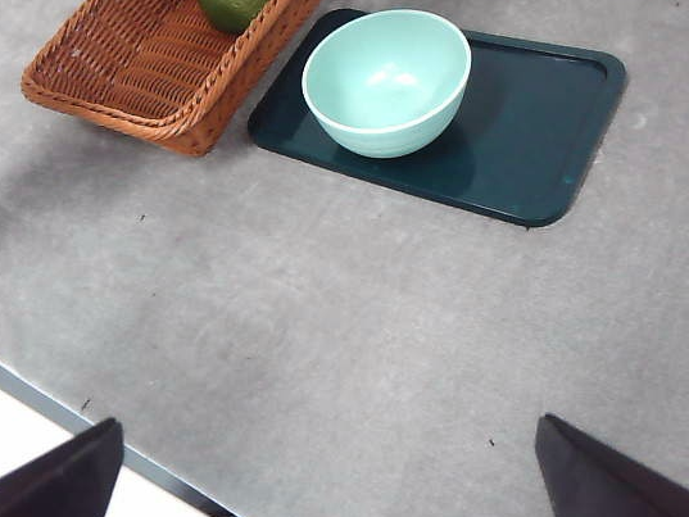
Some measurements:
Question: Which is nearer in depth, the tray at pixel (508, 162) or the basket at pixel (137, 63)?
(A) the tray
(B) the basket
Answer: A

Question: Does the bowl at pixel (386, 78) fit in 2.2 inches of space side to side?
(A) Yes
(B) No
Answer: B

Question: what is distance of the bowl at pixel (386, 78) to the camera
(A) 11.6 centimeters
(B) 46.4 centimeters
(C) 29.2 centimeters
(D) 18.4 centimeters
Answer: B

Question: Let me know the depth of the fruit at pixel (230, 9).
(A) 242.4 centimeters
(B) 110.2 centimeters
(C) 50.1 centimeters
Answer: C

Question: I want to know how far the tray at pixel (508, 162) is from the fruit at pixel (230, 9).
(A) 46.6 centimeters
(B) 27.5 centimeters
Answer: B

